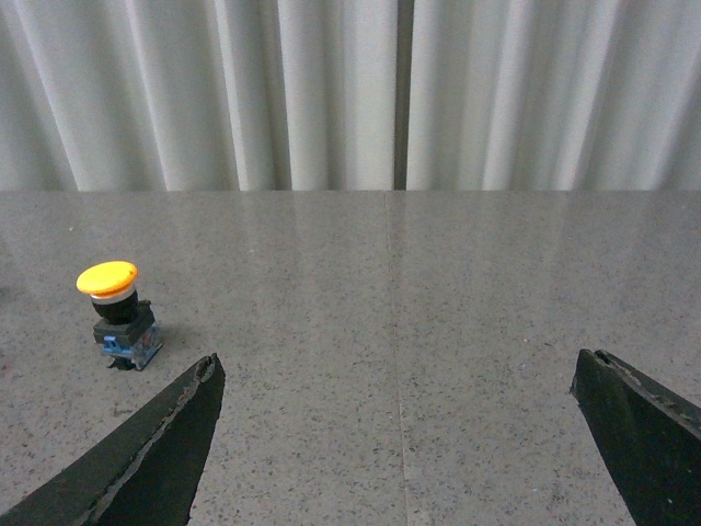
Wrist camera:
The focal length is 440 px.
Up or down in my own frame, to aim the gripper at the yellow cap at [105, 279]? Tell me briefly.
It's down in the gripper's frame.
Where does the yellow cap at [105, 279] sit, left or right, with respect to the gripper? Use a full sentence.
To bring the tool in line with the yellow cap at [105, 279], nudge it left.
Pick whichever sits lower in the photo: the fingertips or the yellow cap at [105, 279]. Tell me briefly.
The fingertips are lower in the photo.
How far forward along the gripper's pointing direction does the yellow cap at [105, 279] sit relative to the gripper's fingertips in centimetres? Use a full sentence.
In the pointing direction, the distance still to close between the jaws and the yellow cap at [105, 279] is 17.4 cm.
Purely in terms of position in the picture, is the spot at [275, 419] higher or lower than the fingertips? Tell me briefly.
The spot at [275, 419] is lower in the picture.
